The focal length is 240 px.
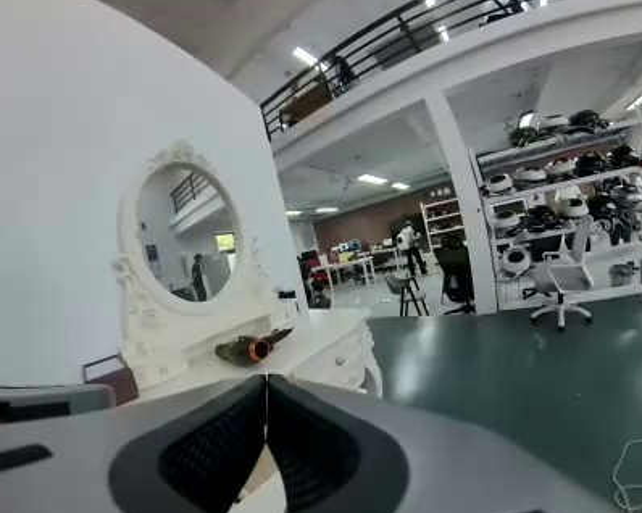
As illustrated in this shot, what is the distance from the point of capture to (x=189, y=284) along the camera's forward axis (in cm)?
83.4

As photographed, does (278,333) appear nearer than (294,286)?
Yes

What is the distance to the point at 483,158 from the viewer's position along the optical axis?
7.622ft

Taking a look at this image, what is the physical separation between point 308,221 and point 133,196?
5.278 metres

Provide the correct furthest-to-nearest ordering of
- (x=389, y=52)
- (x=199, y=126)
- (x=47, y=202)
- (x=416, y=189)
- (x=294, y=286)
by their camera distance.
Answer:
(x=416, y=189)
(x=389, y=52)
(x=294, y=286)
(x=199, y=126)
(x=47, y=202)

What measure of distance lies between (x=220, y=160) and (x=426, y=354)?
6.810ft

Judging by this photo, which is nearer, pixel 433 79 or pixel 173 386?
pixel 173 386

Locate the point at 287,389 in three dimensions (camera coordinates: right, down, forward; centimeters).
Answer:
(-1.2, 5.6, 9.4)

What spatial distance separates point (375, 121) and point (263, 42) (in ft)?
9.048

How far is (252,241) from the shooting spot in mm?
1089

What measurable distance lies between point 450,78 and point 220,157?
2509 millimetres

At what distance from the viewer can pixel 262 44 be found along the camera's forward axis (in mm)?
3426

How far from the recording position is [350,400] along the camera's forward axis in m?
0.086

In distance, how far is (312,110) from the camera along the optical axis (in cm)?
318.2

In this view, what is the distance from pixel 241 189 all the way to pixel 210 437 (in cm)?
114.1

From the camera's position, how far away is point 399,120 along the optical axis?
112.31 inches

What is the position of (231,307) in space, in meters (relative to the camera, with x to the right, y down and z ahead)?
(-0.363, 0.212, 0.944)

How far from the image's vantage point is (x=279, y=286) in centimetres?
121.6

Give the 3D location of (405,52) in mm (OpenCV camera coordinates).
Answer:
(1104, -2371, 2410)

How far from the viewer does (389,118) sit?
8.917 feet

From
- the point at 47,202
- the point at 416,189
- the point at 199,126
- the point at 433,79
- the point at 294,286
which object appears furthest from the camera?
the point at 416,189

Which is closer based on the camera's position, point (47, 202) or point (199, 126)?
point (47, 202)

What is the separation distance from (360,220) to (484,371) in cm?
489.6
